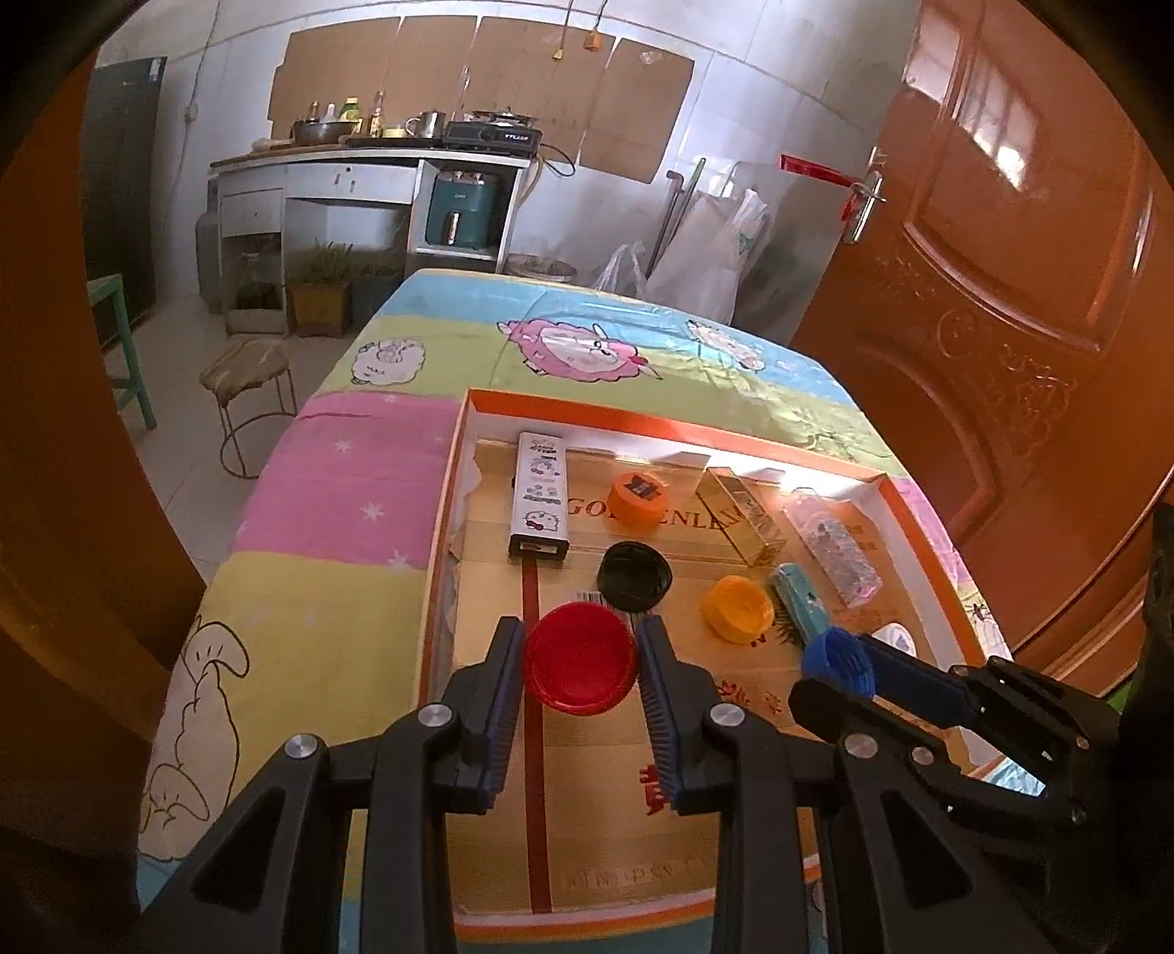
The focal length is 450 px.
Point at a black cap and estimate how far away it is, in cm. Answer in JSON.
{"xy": [633, 581], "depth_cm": 18.2}
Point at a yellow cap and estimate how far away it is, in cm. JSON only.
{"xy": [739, 610], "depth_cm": 18.5}
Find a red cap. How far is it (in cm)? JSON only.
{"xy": [580, 650], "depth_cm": 11.9}
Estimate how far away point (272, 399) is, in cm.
113.8
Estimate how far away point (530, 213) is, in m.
1.542
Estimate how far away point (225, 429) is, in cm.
99.0
